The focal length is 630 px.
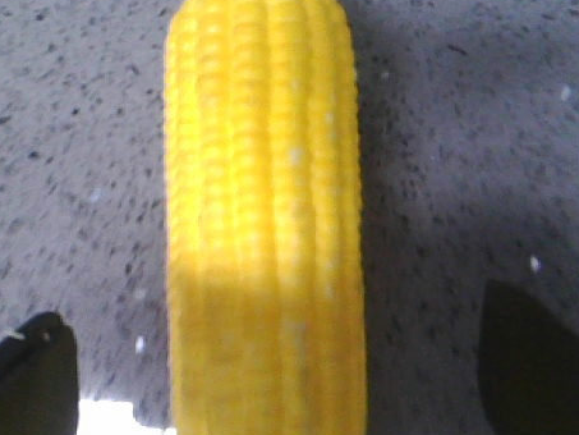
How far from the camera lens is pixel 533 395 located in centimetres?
10.0

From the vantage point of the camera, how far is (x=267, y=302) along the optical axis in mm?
137

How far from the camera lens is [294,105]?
0.14 m

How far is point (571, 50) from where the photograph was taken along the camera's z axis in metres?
0.19

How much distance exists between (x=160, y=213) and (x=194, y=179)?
0.05 metres

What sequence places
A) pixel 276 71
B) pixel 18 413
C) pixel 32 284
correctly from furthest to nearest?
pixel 32 284
pixel 276 71
pixel 18 413

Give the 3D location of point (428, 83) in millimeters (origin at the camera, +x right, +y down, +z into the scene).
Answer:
(42, -41, 191)

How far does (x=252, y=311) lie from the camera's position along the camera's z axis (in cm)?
13.7

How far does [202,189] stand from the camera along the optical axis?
14.0cm

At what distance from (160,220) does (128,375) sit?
44mm

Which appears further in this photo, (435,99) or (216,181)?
(435,99)

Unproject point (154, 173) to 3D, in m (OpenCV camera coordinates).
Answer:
(-0.040, -0.013, 0.186)

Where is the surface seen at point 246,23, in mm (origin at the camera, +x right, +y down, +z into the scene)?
(-10, -44, 140)

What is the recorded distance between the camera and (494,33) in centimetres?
19.3

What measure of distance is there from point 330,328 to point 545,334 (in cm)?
5.2

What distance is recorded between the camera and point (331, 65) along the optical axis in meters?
0.14

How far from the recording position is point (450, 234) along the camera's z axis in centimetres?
18.7

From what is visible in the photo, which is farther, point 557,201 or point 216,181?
point 557,201

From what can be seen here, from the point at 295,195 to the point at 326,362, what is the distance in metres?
0.04

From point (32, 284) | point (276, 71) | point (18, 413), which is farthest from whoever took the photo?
point (32, 284)

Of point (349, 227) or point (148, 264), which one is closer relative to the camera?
point (349, 227)

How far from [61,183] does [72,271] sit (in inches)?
1.03

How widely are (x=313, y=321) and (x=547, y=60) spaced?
11.5cm
